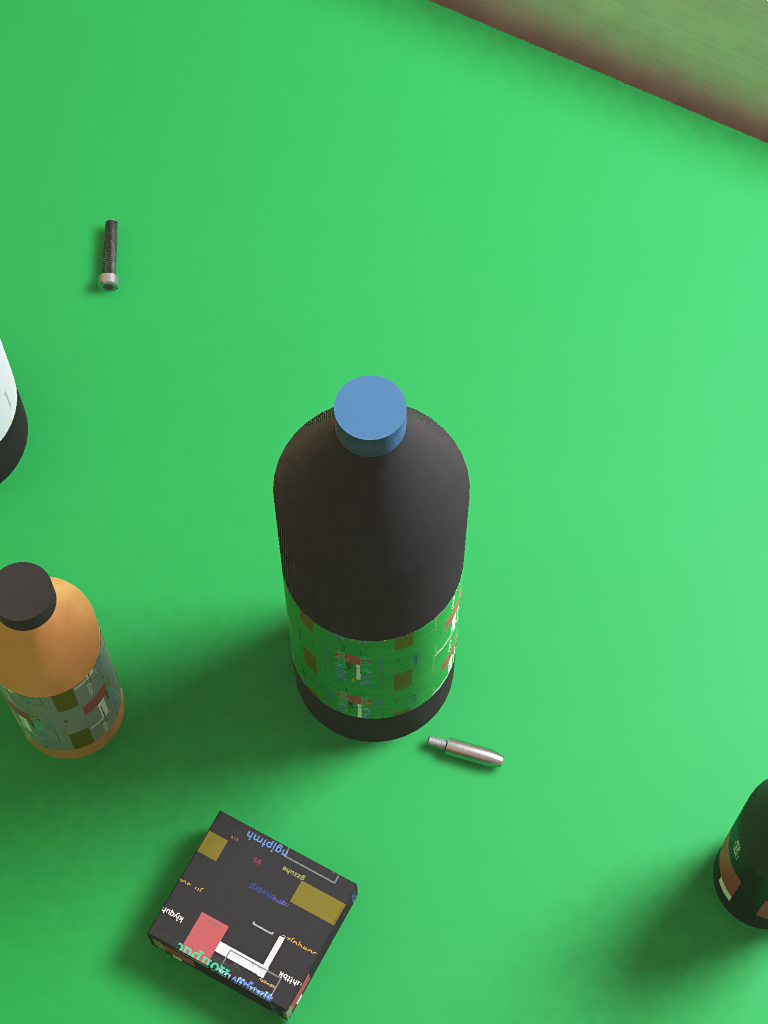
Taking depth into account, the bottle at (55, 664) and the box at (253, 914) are 17 centimetres apart.
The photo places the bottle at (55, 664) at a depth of 99 centimetres.
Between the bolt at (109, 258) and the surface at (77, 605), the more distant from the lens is the bolt at (109, 258).
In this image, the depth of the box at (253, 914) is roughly 104 centimetres.
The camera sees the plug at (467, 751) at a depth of 110 centimetres.
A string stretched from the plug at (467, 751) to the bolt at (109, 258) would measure 37 centimetres.
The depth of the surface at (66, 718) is 105 centimetres.
